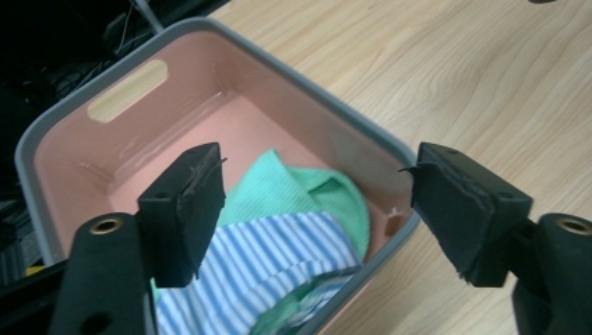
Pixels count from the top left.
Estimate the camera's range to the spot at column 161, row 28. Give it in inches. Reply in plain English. The distance between the lens and the spot at column 161, row 28 is 62.2 inches.
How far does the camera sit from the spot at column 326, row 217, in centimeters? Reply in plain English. The distance between the lens and the spot at column 326, row 217 is 22.3 centimeters.
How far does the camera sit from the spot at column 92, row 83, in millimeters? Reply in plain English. The spot at column 92, row 83 is at a depth of 259 millimeters.
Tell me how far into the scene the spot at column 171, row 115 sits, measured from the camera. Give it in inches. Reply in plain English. Relative to the camera, the spot at column 171, row 115 sits at a depth of 12.6 inches.
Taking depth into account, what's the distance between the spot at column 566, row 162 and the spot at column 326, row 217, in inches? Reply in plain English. The segment joining the spot at column 566, row 162 and the spot at column 326, row 217 has a length of 7.4 inches.
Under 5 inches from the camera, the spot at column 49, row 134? No.
